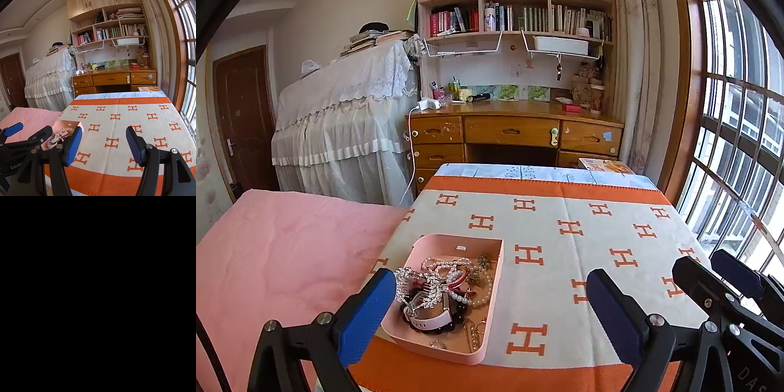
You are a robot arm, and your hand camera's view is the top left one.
Can you see whether the surface at <179, 66> or the surface at <128, 146> is farther from the camera?
surface at <179, 66>

If I'm looking through this camera, how far away is the surface at <145, 99>, in m? Digits only.
0.495

Depth estimate for the surface at <89, 25>, please. Use m. Digits only.
1.089

Seen from the camera, which is farther off, the surface at <79, 46> or the surface at <176, 79>?
surface at <79, 46>

Can you tell how far the surface at <176, 98> is from the camera, in m? Digits only.
0.691

